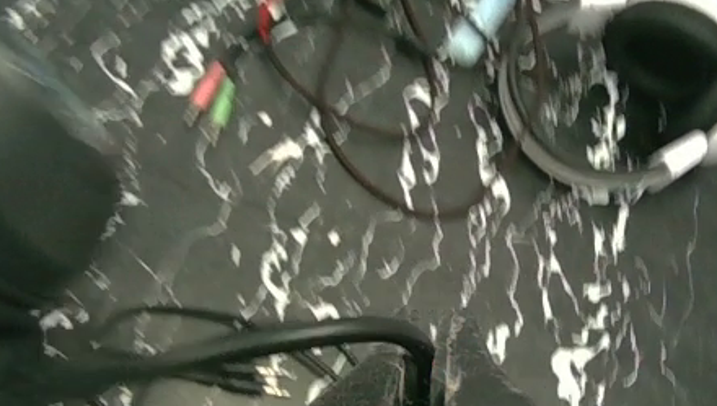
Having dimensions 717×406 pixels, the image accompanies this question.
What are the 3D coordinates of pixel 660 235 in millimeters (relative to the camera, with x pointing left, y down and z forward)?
(-226, 24, 500)

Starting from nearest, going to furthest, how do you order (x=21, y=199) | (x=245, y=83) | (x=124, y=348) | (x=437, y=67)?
(x=21, y=199) < (x=124, y=348) < (x=245, y=83) < (x=437, y=67)

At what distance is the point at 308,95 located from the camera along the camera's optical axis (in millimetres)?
477

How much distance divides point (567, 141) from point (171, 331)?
30.7 cm

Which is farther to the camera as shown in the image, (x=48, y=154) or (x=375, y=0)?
(x=375, y=0)

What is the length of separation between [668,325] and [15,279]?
1.398 ft

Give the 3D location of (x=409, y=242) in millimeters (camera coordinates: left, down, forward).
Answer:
(-34, 25, 456)

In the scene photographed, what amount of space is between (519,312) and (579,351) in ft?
0.160

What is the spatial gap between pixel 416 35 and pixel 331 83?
0.080 m

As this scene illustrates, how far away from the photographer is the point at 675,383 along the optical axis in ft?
1.479

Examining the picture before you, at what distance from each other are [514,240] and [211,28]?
24.6cm

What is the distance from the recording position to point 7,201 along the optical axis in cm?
16.3

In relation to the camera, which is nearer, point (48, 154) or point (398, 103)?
point (48, 154)

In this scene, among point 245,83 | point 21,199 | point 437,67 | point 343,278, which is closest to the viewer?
point 21,199

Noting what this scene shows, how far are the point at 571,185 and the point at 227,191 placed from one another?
0.239 meters

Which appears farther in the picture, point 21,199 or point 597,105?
point 597,105

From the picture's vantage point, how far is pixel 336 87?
494 mm

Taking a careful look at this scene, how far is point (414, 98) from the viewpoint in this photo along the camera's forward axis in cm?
50.5

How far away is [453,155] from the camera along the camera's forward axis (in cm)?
49.1

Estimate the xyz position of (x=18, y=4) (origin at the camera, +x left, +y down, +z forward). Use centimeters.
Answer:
(20.3, -12.0, 47.0)

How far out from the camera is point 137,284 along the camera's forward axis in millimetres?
411

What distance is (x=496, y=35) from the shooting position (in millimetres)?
536

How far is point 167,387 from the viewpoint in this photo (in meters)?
0.390
